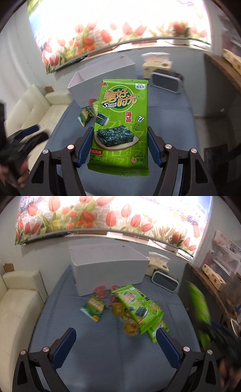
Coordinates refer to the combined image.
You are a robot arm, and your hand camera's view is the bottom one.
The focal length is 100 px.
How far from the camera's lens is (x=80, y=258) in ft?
1.357

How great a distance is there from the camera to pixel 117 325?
0.876 ft

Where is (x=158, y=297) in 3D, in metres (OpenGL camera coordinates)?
(0.166, -0.013, -0.397)

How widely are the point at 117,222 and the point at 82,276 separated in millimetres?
421

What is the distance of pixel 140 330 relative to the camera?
23.1 cm

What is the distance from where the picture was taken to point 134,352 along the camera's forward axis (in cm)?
21.7

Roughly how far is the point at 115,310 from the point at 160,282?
290 mm

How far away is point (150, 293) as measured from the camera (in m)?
0.405

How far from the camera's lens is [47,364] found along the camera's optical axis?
0.131ft

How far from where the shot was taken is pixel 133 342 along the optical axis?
9.40 inches

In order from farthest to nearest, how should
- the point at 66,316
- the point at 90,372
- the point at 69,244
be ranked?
the point at 69,244, the point at 66,316, the point at 90,372

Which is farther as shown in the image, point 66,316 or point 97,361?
point 66,316

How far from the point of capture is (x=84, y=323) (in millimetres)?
249

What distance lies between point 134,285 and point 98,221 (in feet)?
1.379

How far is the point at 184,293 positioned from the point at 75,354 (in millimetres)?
1101

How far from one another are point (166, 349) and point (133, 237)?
2.553 ft

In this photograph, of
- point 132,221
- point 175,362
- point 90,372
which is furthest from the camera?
point 132,221

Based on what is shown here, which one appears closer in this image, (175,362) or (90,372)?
(175,362)

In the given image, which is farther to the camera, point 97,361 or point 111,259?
point 111,259

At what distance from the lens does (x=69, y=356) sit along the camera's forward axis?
175 millimetres

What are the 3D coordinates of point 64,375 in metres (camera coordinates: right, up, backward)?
(-0.130, -0.188, -0.134)

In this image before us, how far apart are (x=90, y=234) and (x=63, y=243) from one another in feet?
0.626

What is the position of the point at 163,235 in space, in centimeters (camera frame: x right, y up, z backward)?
(30.2, 40.9, -53.6)
